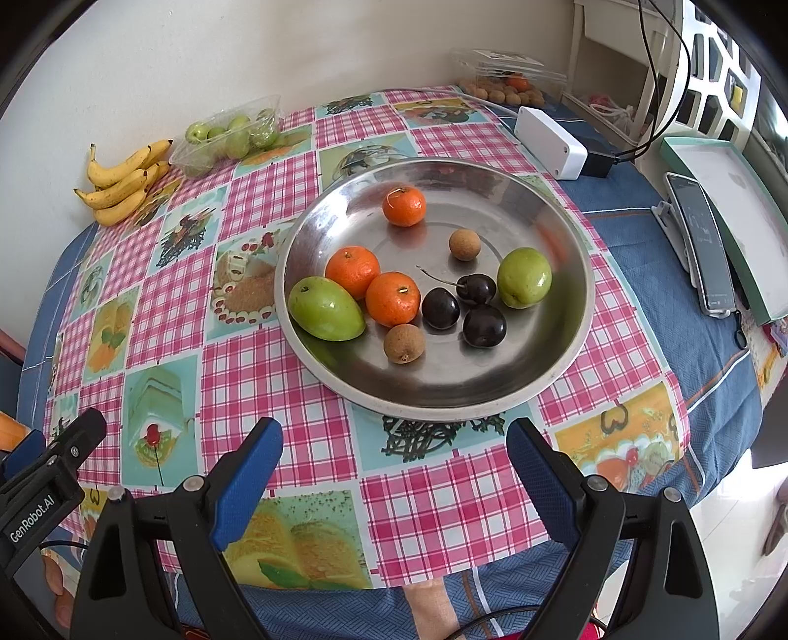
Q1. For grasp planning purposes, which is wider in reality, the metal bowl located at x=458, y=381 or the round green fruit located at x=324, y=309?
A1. metal bowl

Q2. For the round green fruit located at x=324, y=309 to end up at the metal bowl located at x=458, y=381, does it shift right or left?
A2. right

